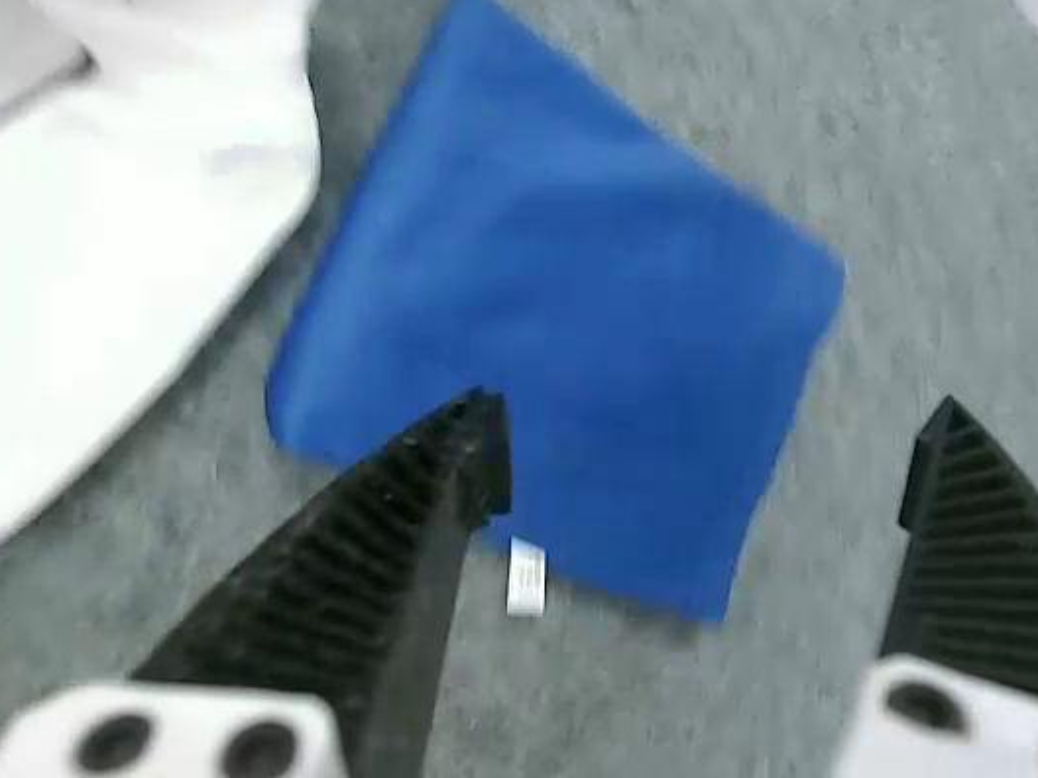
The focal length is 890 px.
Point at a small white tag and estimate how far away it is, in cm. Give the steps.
Position in the image: (525, 576)
Opposite edges: (524, 616), (528, 545)
Apparent span = √((528 − 524)² + (616 − 545)²) = 71 px
True span ≈ 2.3 cm
Depth = focal length × true span ÷ apparent span = 890 × 2.3 ÷ 71 = 28.8 cm
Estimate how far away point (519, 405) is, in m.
0.282
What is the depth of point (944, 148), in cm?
41.9
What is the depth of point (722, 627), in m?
0.354
